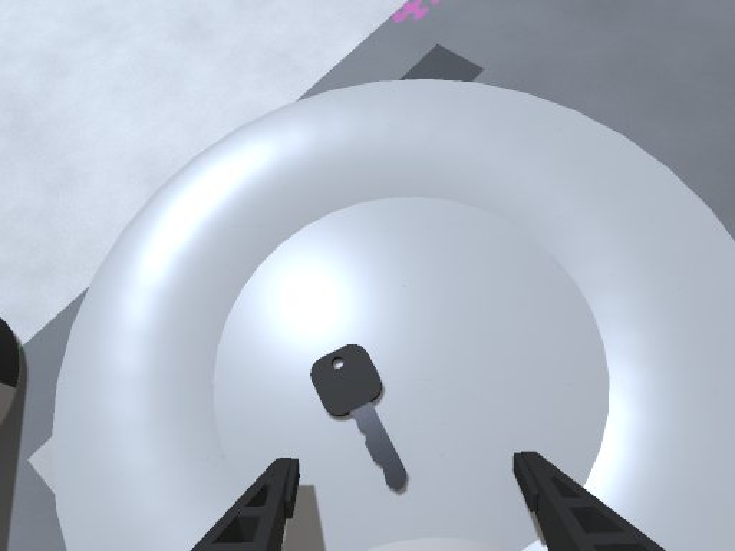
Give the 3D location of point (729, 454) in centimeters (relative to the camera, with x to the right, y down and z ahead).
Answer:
(10.0, 4.9, 15.7)

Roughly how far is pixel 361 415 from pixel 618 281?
0.10m

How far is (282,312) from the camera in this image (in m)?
0.20

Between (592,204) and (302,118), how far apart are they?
0.371 ft

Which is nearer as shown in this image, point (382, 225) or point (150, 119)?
point (382, 225)

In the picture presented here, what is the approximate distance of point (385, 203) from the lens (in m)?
0.21

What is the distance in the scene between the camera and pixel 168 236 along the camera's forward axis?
0.679 feet

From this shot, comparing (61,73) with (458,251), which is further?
(61,73)

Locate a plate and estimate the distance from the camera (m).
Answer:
(455, 304), 0.194 m

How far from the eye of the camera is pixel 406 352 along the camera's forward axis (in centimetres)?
18.8

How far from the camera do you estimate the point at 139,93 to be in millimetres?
258

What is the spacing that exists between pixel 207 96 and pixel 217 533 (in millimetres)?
189

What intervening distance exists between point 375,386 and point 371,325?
0.88 inches

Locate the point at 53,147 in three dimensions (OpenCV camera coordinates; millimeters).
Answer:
(-137, -56, 249)

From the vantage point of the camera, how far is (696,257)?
0.18 meters

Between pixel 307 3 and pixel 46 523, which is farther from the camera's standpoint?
pixel 307 3

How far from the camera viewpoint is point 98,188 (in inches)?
9.31

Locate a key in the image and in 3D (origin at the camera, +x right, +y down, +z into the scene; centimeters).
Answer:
(356, 399), at (-0.3, 3.9, 18.0)

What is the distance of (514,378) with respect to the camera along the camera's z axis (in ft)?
0.59
